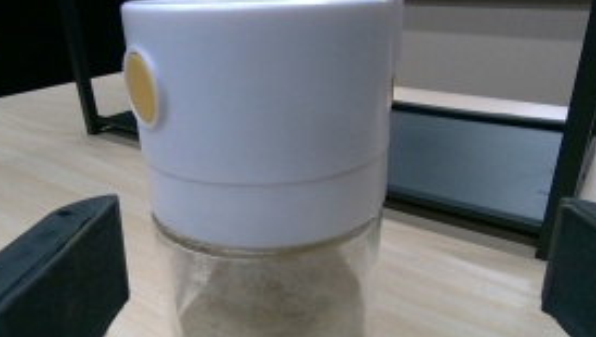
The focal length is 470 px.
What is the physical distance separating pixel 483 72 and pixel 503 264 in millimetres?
1443

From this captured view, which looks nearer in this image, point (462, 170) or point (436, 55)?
point (462, 170)

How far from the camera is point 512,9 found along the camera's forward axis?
145.5cm

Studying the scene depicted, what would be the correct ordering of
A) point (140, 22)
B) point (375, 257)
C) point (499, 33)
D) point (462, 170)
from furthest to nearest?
1. point (499, 33)
2. point (462, 170)
3. point (375, 257)
4. point (140, 22)

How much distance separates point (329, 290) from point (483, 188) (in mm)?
251

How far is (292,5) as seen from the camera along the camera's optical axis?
0.289ft

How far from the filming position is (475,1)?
4.968 ft

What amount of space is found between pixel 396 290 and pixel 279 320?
135 mm

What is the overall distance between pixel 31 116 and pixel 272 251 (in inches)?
20.96

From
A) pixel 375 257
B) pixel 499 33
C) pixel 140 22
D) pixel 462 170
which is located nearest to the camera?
pixel 140 22

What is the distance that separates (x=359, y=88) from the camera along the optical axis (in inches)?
4.01

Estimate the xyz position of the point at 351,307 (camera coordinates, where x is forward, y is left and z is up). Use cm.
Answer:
(12.6, -1.4, -3.7)

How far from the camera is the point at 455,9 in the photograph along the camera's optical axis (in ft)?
5.117

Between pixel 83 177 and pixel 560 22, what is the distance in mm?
1443

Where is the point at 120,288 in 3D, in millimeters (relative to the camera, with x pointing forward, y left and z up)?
(97, 37, -25)

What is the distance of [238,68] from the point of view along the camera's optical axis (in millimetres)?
92

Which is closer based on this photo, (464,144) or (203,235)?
(203,235)

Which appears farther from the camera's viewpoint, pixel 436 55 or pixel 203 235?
pixel 436 55

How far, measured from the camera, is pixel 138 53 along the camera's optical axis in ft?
0.329

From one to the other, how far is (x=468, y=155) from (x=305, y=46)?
0.334 m

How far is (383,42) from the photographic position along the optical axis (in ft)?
0.345

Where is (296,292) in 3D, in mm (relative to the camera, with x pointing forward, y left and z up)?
(115, 0, -30)

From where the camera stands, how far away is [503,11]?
1.472 m
